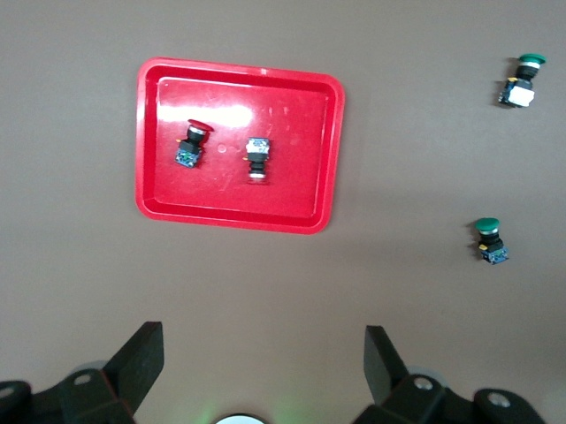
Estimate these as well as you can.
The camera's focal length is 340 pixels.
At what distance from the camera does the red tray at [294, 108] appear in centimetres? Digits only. 58.1
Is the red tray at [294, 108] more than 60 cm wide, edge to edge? no
